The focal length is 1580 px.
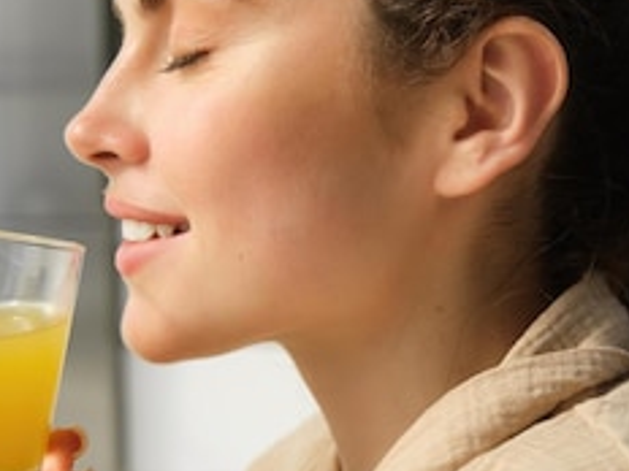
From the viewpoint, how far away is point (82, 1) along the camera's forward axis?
4.49 m

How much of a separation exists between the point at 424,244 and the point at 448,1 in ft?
0.50

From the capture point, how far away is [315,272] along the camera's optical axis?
0.93 meters

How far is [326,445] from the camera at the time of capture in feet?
3.88

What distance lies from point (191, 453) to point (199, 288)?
3911 millimetres

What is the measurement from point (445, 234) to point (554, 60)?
0.42 feet

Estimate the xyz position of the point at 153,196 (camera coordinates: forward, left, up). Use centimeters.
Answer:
(94, 9, 2)

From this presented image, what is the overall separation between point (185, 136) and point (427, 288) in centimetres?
19

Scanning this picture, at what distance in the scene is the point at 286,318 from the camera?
944 mm

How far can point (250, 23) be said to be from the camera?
927 millimetres

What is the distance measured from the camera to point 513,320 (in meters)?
1.03

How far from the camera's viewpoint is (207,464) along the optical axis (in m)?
4.78

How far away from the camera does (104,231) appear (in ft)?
15.4

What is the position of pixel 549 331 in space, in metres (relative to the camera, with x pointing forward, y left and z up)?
(0.91, -0.13, -0.06)

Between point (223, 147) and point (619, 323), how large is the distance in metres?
0.26

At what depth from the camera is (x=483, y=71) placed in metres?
0.96

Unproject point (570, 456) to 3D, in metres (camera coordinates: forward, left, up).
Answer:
(0.77, -0.12, -0.11)

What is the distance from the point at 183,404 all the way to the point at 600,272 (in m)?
3.81
